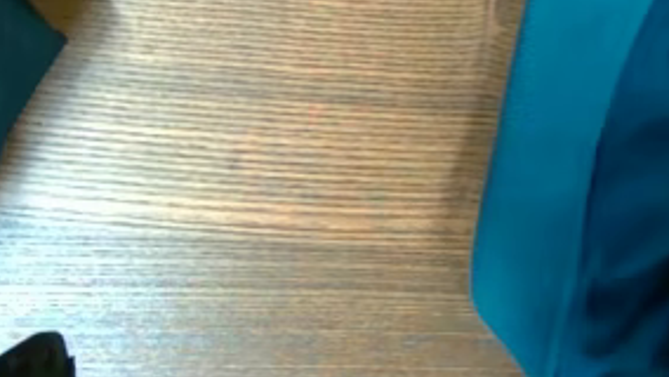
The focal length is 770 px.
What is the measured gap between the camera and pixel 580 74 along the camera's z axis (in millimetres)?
207

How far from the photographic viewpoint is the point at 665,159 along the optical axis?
22.8cm

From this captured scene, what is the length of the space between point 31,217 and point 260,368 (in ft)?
0.311

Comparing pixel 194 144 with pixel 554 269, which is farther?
pixel 194 144

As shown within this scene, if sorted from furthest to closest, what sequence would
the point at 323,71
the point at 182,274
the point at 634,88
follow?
the point at 182,274 > the point at 323,71 > the point at 634,88

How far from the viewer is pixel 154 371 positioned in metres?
0.286

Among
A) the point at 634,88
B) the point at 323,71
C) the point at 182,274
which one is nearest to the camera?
the point at 634,88

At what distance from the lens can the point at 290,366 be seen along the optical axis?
285mm

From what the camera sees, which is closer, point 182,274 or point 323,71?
point 323,71

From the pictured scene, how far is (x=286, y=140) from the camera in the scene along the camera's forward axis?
0.250 metres

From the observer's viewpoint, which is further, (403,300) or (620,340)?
(403,300)

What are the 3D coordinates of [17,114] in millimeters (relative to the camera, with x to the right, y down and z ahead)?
(-90, -22, 223)

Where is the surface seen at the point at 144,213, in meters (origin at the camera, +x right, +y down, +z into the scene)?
(-0.062, 0.007, 0.260)

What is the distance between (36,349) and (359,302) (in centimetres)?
18.9

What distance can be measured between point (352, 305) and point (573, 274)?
8.2cm

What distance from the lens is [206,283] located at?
0.890 feet

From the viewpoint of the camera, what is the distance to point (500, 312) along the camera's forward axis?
0.808ft

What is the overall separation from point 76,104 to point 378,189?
0.100 metres

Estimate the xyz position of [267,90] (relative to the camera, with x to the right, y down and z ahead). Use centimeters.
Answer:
(-2.1, -3.1, 24.3)

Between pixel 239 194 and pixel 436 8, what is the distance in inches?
3.50

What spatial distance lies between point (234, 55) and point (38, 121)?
6.6 centimetres

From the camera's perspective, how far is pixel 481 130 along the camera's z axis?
0.249m

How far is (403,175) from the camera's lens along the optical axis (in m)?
0.255
